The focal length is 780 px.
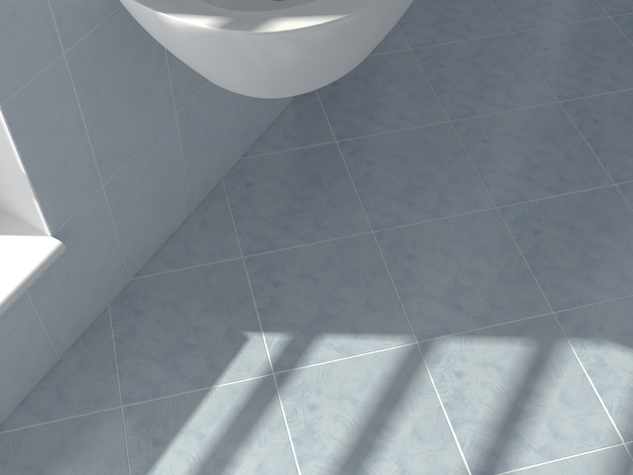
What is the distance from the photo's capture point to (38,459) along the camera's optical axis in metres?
1.56

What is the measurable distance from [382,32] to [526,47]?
1.32 meters

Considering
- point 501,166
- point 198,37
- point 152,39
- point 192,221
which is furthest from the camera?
point 501,166

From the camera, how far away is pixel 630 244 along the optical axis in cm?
195

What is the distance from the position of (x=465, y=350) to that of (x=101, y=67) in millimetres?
977

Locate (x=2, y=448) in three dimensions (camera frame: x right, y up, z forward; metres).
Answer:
(-0.65, -0.44, 1.57)

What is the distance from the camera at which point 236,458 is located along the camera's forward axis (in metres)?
1.57

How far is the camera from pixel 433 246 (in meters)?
1.93

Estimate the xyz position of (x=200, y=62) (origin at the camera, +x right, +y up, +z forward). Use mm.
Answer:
(-180, 271, 1209)

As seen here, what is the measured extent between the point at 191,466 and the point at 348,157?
949 mm

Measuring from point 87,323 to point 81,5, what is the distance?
2.43 ft

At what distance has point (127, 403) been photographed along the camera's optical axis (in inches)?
64.8

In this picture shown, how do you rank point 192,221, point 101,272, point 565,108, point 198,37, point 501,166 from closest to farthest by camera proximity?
point 198,37, point 101,272, point 192,221, point 501,166, point 565,108

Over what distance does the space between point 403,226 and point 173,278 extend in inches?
23.2

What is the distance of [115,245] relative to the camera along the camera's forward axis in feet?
5.65

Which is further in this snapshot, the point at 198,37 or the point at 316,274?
the point at 316,274

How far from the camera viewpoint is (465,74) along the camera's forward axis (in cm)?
235

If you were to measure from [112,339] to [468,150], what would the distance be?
1.07 meters

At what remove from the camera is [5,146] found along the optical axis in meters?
1.33

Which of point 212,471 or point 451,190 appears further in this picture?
point 451,190

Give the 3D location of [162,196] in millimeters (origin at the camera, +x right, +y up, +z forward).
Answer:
(-362, 96, 1822)

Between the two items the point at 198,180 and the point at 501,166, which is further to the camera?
the point at 501,166

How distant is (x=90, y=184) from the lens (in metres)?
1.55
